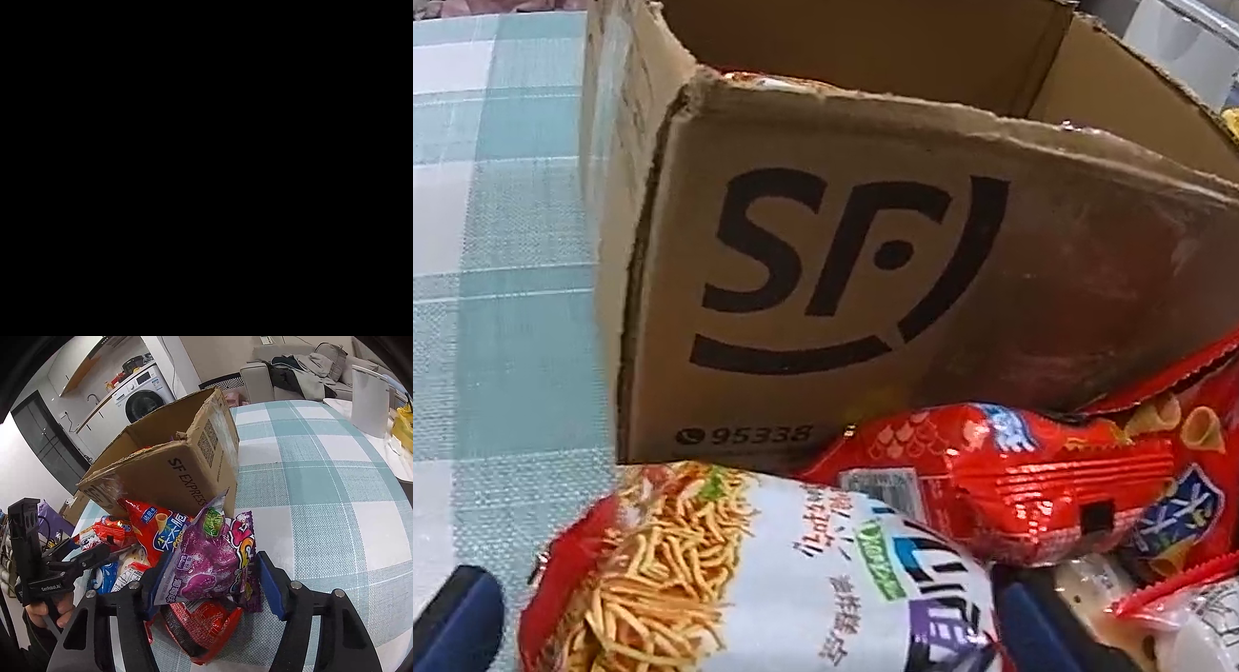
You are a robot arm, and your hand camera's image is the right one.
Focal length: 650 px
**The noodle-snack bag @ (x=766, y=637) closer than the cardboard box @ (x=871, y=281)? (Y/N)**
Y

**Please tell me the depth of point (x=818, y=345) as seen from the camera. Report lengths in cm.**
15.8 centimetres

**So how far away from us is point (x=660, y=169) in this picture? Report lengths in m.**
0.114 metres

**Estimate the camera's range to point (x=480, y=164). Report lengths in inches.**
11.2 inches

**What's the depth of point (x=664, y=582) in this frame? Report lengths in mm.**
97 millimetres

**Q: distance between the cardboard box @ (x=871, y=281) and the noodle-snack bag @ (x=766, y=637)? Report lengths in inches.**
3.2 inches

